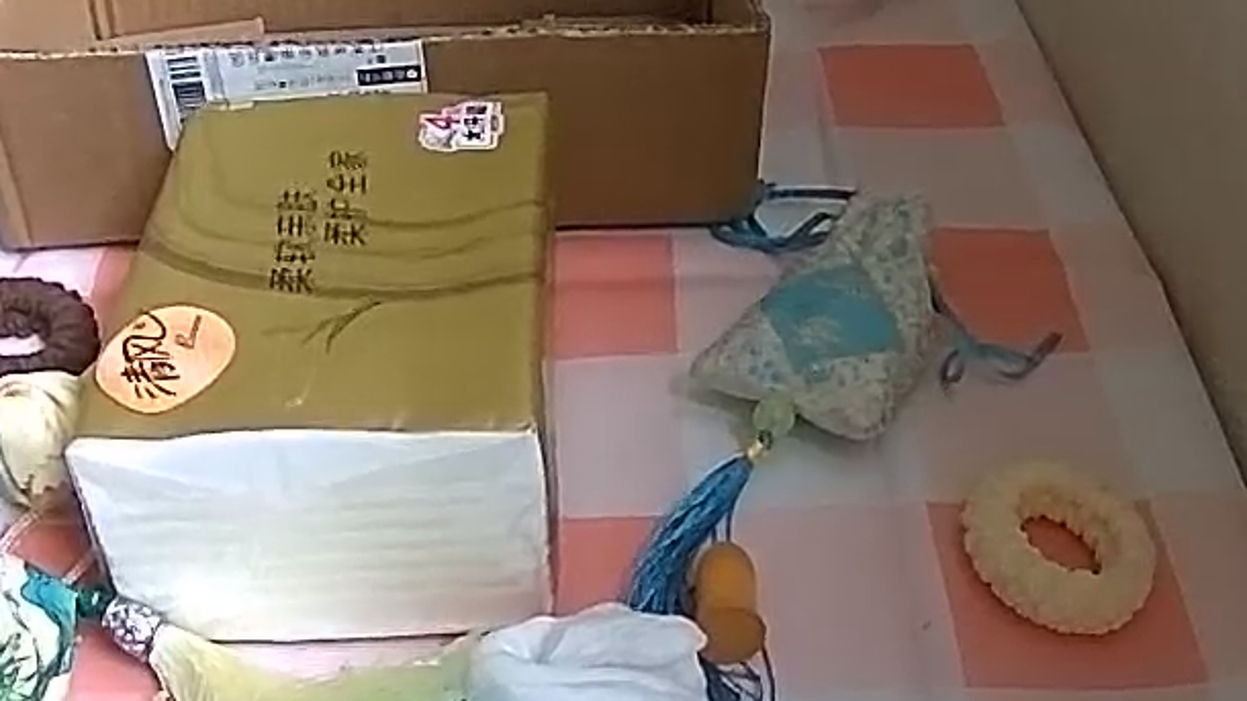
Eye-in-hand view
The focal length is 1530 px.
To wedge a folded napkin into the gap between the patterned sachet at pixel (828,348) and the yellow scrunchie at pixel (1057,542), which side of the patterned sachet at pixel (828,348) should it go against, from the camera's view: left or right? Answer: right
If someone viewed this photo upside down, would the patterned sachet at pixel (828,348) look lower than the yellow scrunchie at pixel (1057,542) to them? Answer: yes
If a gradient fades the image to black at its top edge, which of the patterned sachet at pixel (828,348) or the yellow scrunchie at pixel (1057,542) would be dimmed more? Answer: the patterned sachet
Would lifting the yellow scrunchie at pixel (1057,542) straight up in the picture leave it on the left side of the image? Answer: no
